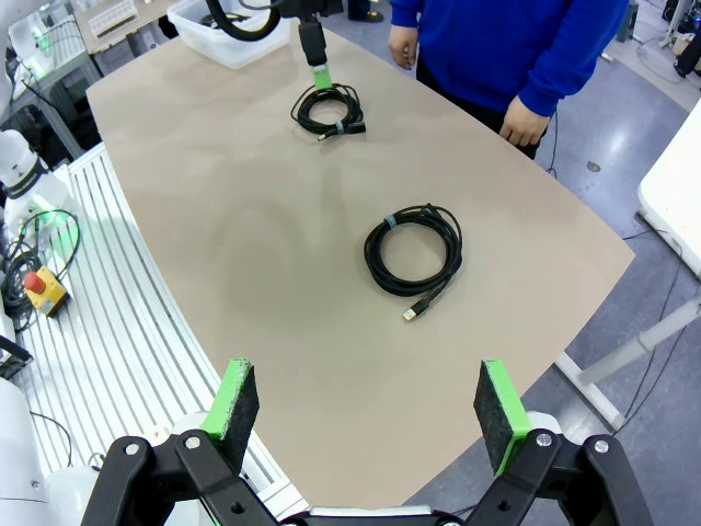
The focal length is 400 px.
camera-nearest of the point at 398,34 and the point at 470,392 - The point at 470,392.
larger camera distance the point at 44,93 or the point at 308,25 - The point at 44,93.
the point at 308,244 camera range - 557 mm.
